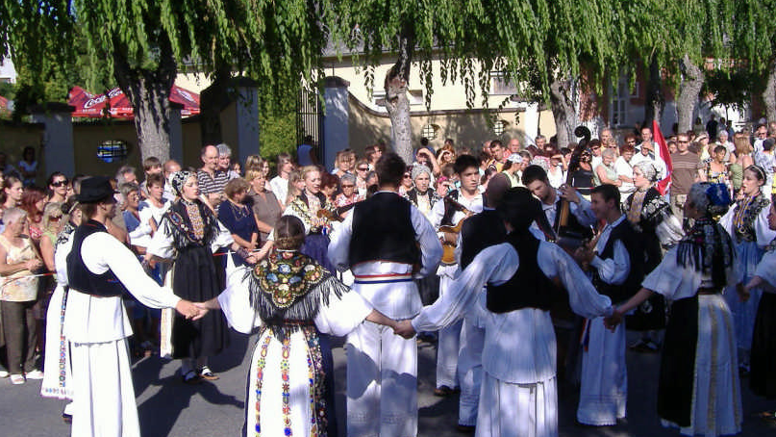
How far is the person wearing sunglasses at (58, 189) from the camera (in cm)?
970.3
